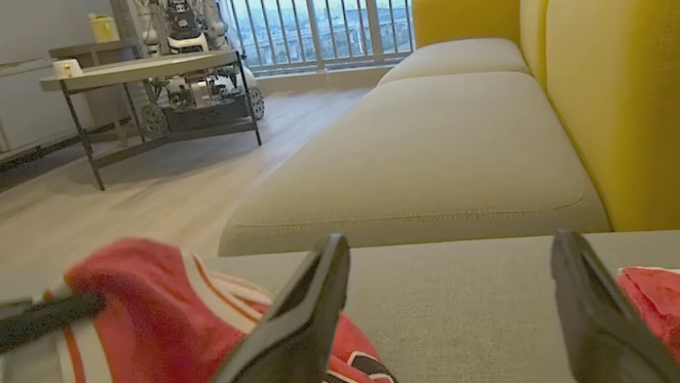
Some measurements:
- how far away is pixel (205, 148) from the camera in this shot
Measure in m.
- About 2.795 m from the camera.
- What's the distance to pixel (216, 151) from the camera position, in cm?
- About 268.3 cm.
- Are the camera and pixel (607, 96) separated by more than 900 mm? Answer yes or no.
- No.
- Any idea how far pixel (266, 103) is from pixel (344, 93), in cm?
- I get 56.0 cm.
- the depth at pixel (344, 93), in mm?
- It's roughly 3811 mm from the lens.
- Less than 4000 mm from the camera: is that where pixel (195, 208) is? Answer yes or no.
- Yes.
